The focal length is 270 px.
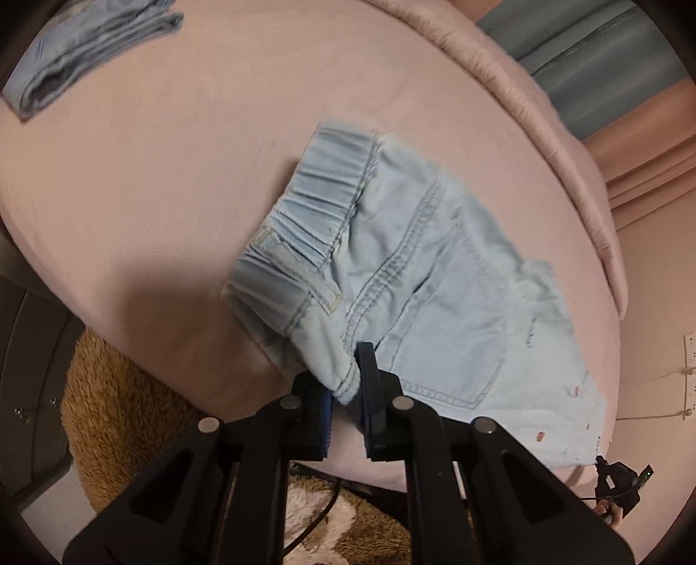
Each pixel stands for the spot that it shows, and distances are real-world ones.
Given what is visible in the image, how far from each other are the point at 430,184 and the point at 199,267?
14.9 centimetres

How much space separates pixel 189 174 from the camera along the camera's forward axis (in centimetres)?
13.7

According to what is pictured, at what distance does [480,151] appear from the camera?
0.313 meters

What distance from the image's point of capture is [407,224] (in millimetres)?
155

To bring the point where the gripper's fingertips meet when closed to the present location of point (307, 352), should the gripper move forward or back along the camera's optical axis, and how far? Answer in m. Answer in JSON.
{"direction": "back", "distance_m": 0.038}

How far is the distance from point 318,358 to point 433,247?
115mm

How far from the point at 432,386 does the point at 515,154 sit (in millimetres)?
464

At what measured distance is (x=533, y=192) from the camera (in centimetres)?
38.1

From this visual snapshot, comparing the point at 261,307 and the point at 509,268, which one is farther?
the point at 509,268

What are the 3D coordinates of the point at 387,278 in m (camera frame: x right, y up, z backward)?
(0.022, 0.003, -0.154)

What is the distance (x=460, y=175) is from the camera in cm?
26.3

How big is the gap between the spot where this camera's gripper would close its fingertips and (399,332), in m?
0.046

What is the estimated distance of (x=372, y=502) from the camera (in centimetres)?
19.8

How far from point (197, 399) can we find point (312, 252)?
9.7 centimetres

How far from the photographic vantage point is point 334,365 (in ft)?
0.301

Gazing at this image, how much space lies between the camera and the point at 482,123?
1.183 ft

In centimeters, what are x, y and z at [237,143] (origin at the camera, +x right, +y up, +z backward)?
(-7.9, 9.9, -15.7)

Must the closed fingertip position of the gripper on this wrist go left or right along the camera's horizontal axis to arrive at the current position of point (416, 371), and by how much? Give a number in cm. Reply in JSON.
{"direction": "right", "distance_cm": 4.4}

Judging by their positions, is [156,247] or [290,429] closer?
[290,429]

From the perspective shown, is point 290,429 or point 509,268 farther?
point 509,268

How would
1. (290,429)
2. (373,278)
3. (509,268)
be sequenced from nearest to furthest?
(290,429) → (373,278) → (509,268)

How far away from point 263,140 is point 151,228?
3.94 inches

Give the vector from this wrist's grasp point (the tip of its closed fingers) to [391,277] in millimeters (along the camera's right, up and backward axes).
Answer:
(25, 39, -25)

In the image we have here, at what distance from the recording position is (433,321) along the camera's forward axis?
175 mm

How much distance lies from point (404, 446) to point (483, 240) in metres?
0.200

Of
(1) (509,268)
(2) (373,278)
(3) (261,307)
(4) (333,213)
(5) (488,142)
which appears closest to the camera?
(3) (261,307)

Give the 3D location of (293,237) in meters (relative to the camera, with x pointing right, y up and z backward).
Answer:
(-0.025, 0.021, -0.116)
